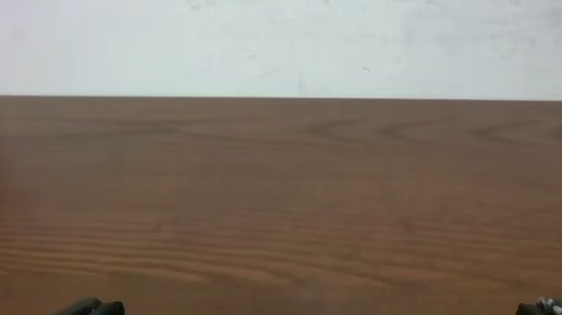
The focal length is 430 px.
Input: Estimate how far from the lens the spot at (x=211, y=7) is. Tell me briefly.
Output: From the lens, the spot at (x=211, y=7) is about 578 millimeters away.
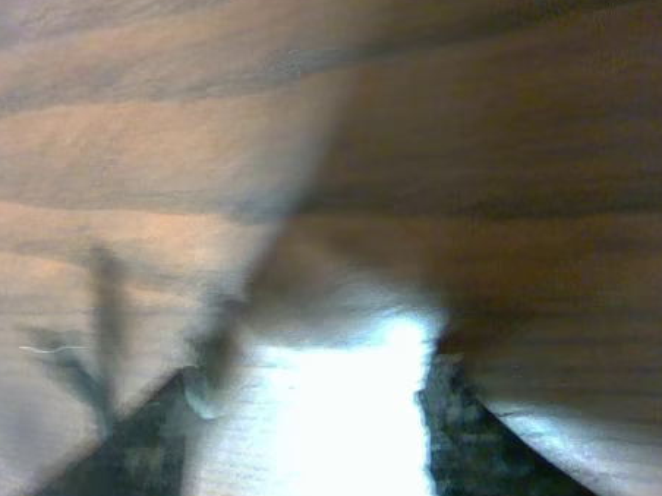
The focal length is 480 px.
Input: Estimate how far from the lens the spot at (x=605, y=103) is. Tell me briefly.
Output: From the lens, the spot at (x=605, y=103) is about 73 millimeters away.
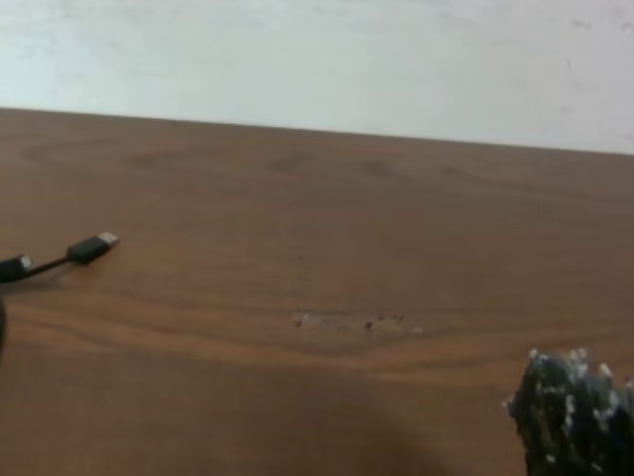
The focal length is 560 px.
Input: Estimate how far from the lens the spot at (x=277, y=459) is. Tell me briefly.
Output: From the lens, the spot at (x=277, y=459) is about 274 millimeters away.
